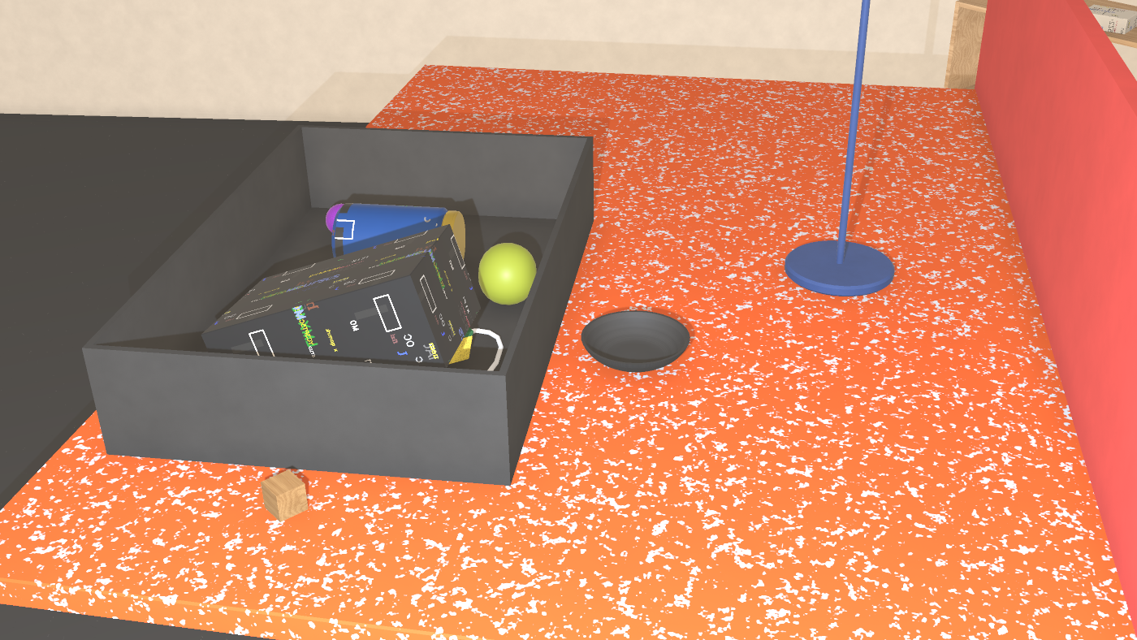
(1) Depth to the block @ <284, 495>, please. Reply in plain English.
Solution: The block @ <284, 495> has a depth from the camera of 1.106 m.
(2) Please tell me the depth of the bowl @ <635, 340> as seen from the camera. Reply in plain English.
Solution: The photo places the bowl @ <635, 340> at a depth of 1.383 m.
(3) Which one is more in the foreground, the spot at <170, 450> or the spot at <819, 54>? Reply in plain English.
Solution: Out of the spot at <170, 450> and the spot at <819, 54>, closest to the camera is the spot at <170, 450>.
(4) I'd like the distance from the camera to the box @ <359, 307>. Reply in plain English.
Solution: The z-distance from the camera to the box @ <359, 307> is 1.149 m.
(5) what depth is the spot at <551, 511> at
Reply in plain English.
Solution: Measured from the camera, the spot at <551, 511> is 1.123 m away.
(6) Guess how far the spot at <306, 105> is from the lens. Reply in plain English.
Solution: Seen from the camera, the spot at <306, 105> lies at a depth of 4.254 m.
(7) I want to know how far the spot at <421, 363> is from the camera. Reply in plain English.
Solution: The distance between the lens and the spot at <421, 363> is 1.161 m.
